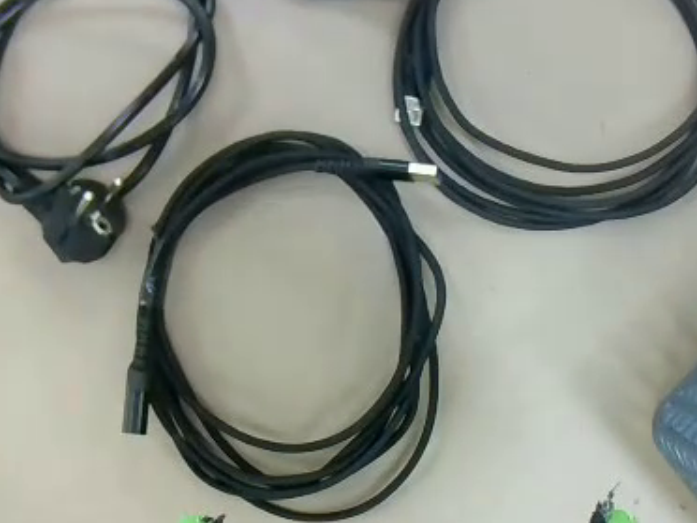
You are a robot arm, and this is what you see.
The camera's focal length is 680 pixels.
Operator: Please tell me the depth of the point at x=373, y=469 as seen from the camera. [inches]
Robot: 12.5 inches
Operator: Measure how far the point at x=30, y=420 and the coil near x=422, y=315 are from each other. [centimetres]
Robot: 22.2 centimetres
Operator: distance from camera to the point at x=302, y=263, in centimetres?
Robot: 32.7 centimetres
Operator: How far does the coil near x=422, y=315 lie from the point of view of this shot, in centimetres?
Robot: 30.0 centimetres
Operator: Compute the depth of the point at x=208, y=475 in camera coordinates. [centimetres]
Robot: 32.1 centimetres
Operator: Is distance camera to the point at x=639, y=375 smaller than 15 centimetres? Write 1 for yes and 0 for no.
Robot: 0
